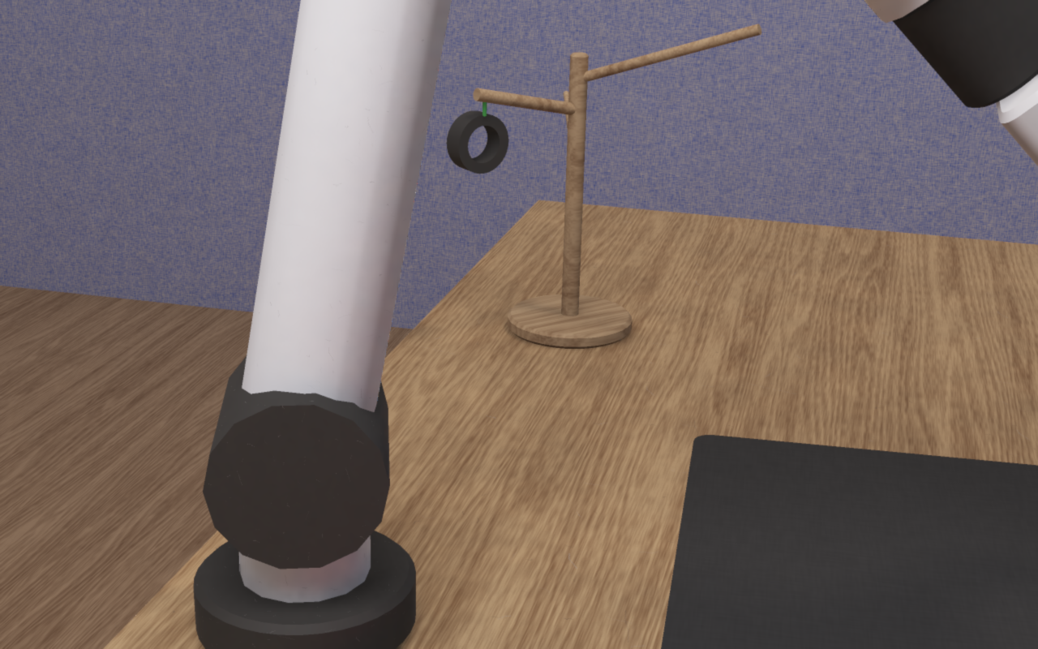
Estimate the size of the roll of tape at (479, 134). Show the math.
Actual size: about 4.9 cm
Opposite edges: (468, 169), (487, 113)
Size in pixels = sqrt((487 - 468)^2 + (169 - 113)^2) = 59 px
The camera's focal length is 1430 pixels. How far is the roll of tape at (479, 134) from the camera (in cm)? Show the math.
Depth = focal length * actual size / size in pixels = 1430 * 4.9 / 59 = 118.8 cm
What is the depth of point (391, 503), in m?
0.980
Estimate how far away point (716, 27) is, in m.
3.519
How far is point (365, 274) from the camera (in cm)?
73.3
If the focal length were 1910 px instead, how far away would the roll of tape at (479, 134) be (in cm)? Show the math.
Depth = focal length * actual size / size in pixels = 1910 * 4.9 / 59 = 158.6 cm
